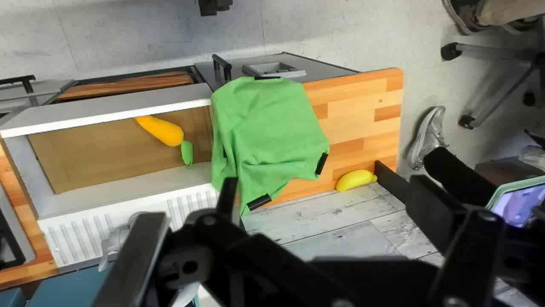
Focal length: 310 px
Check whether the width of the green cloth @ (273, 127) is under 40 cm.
Yes
